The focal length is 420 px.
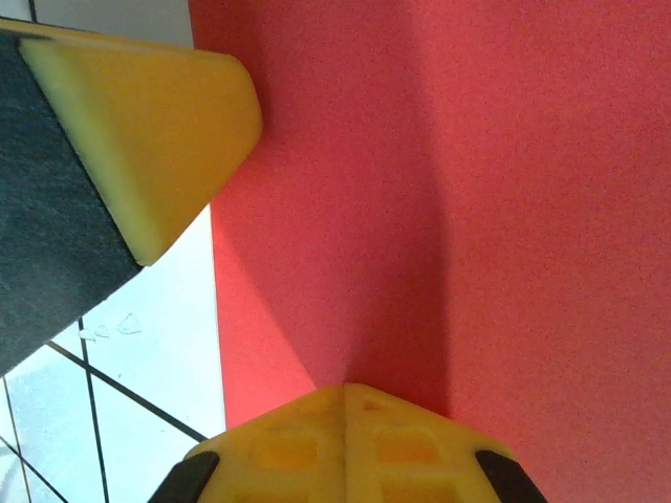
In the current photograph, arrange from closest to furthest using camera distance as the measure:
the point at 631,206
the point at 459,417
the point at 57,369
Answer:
the point at 631,206 < the point at 459,417 < the point at 57,369

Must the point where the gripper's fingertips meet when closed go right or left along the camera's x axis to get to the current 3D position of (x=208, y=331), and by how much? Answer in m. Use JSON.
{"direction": "left", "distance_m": 0.038}

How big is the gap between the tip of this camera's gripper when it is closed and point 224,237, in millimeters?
51

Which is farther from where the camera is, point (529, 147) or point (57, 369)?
point (57, 369)

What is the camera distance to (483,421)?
0.077 metres

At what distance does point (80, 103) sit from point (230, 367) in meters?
0.080

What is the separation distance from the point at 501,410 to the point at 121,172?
0.075 m

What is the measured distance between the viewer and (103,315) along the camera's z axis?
151mm

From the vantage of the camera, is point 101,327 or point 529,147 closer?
point 529,147

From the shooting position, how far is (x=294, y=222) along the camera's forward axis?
0.091 meters

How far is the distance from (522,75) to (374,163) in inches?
1.10

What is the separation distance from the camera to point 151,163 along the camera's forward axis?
0.209 ft

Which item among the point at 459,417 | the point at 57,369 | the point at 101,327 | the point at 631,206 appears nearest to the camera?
the point at 631,206

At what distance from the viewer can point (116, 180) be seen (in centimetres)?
6.0

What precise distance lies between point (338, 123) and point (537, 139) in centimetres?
3.6

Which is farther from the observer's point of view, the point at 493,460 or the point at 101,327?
the point at 101,327

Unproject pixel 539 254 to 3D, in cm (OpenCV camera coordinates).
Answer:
(3.2, 0.0, 6.6)

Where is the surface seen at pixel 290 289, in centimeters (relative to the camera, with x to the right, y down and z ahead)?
(-1.0, 0.8, 9.6)

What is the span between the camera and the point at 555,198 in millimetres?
63

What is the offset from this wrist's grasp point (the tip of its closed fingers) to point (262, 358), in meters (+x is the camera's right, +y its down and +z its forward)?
(-0.021, -0.008, 0.014)

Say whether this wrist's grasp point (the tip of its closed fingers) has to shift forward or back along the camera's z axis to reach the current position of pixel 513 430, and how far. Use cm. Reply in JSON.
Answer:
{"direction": "back", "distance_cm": 1.9}

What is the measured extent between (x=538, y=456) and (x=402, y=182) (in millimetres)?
55

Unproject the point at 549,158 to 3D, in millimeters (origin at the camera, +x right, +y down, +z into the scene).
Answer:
(32, -15, 62)

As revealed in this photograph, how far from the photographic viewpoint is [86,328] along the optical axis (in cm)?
16.1

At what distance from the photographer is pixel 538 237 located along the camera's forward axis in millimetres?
65

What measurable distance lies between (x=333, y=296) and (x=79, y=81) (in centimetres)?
5.9

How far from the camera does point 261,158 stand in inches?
3.64
